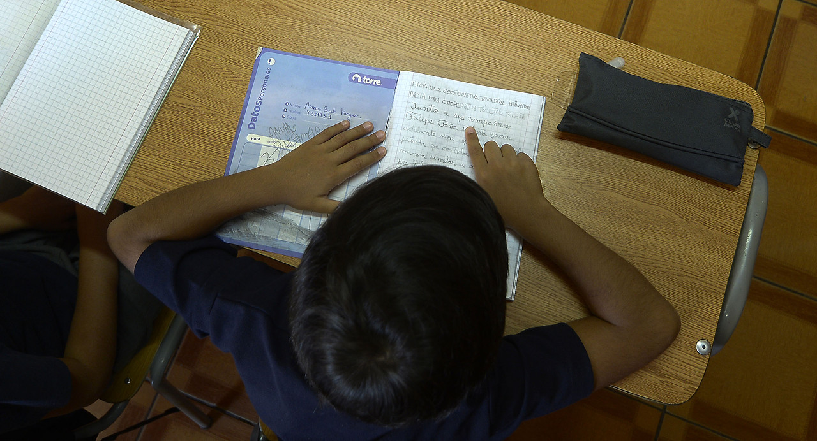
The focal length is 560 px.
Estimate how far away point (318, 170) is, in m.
0.57
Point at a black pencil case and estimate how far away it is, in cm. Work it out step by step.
Position in the image: (662, 120)
Opposite edges: (575, 93), (768, 146)
Size in the image = √((768 - 575)² + (146 - 93)²) = 200 px
Physical size ≈ 20.5 cm
Distance = focal length · physical size / size in the image = 560 · 20.5 / 200 = 57.4 cm
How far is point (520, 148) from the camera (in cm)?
58.7
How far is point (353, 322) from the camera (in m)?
0.39
